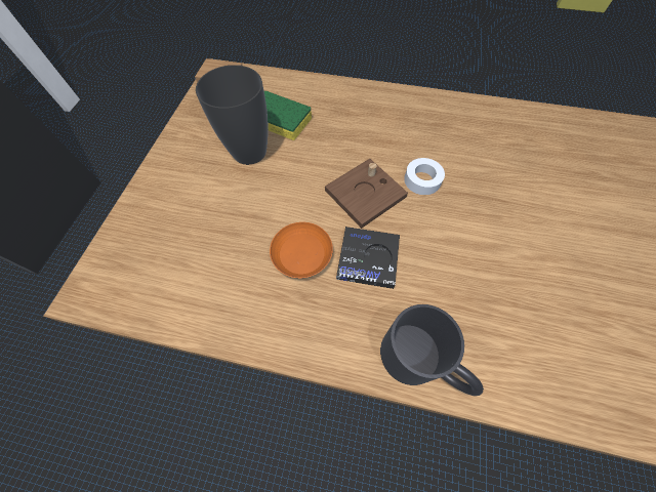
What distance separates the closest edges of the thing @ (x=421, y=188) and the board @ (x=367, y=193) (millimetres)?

14

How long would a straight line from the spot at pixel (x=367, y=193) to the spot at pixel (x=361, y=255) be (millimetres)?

108

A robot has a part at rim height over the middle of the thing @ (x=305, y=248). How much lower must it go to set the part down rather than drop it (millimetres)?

14

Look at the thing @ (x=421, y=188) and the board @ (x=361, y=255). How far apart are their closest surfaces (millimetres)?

87

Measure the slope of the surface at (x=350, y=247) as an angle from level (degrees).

0

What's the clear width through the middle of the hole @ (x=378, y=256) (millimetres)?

37

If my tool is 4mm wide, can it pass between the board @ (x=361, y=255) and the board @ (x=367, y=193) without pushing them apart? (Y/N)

Y

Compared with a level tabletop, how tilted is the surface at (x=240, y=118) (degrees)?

88

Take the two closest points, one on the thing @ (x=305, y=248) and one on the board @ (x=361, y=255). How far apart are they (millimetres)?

11

